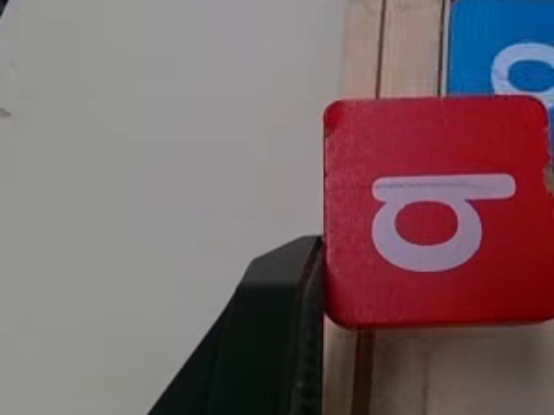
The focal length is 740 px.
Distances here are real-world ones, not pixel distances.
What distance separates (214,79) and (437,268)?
0.265 feet

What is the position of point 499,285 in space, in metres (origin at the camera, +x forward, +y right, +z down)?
(0.092, 0.028, 0.010)

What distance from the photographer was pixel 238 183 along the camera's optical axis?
14.9 centimetres

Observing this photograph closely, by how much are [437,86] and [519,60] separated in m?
0.017

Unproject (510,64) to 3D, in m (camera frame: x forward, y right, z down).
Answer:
(0.129, 0.042, -0.026)

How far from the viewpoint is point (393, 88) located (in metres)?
0.143

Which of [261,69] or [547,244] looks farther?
[261,69]

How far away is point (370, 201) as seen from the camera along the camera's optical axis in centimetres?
9.8

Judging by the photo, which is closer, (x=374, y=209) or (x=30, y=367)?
(x=374, y=209)

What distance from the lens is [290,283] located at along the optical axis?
0.084 metres

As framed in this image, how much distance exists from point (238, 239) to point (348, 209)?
5.0 cm

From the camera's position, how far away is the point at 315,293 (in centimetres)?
8.8

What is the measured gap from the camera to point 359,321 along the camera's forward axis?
0.095 meters

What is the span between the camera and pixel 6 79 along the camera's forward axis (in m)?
0.170

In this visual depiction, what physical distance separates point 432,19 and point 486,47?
0.71 inches

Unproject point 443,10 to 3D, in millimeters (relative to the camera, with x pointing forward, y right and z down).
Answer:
(146, 34, -40)

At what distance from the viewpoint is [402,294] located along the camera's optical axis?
0.309ft

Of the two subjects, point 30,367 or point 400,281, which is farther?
point 30,367

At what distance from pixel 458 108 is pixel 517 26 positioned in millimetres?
41

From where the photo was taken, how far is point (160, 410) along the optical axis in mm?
70
